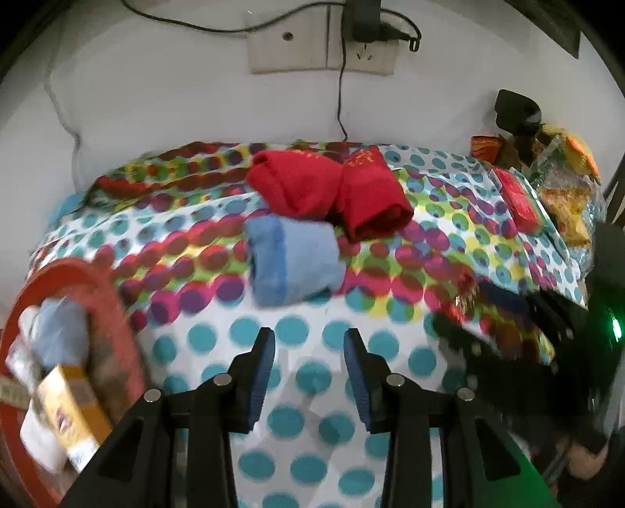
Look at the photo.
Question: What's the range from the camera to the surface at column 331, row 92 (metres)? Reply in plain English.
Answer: The range from the camera to the surface at column 331, row 92 is 0.229 m.

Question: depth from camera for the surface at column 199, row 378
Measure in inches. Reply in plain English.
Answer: From the viewpoint of this photo, the surface at column 199, row 378 is 5.8 in away.

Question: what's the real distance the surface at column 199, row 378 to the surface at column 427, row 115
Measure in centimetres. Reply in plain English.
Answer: The real-world distance between the surface at column 199, row 378 and the surface at column 427, row 115 is approximately 40.8 cm.

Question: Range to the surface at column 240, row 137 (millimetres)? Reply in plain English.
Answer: The z-distance from the camera to the surface at column 240, row 137 is 263 mm.

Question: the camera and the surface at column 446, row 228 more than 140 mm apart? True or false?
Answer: True.

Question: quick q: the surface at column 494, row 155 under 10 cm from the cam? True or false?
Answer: False.

